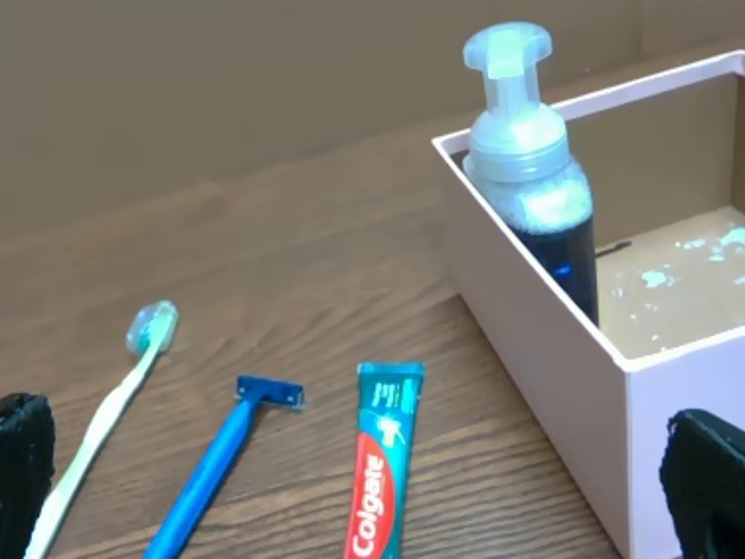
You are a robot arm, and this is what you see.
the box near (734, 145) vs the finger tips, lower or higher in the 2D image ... higher
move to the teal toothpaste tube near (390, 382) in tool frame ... 0.02 meters to the right, then 0.16 meters down, then 0.19 meters forward
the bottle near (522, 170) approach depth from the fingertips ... 0.18 meters
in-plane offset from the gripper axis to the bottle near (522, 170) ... 0.07 meters to the right, then 0.03 meters down
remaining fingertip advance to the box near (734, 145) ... 0.29 meters
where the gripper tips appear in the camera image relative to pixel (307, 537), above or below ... above
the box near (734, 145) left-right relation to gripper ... right
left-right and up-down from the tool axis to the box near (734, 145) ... 0.23 meters to the right, then 0.06 meters down
